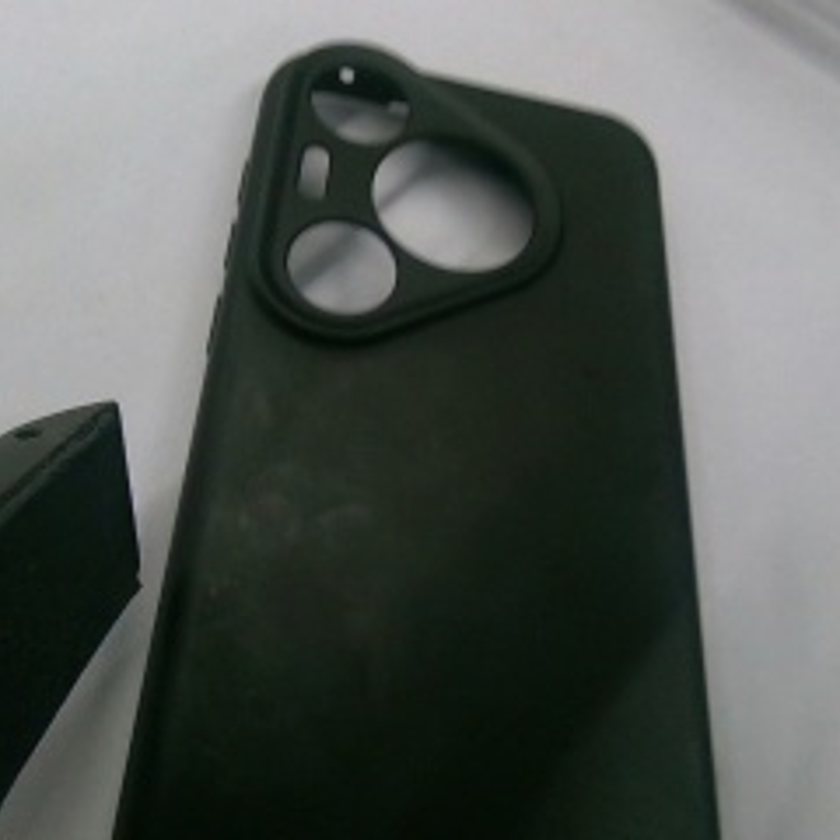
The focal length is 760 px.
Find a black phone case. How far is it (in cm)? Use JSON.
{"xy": [428, 666], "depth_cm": 10.1}
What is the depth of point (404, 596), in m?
0.104
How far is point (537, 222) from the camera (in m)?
0.135
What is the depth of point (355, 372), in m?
0.116
